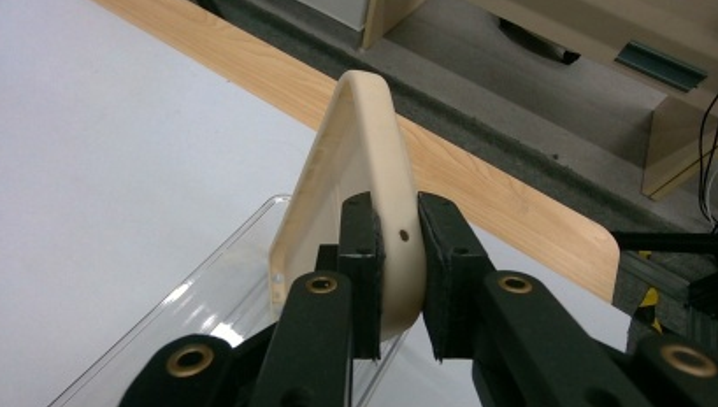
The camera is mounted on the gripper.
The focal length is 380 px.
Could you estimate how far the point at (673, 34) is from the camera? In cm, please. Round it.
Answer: ~97 cm
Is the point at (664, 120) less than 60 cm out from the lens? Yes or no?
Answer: No
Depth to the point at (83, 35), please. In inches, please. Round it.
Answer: ~15 in
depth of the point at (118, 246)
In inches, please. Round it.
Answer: ~10 in
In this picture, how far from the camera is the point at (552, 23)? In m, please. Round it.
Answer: ~1.11 m
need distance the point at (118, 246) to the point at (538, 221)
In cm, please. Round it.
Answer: ~34 cm
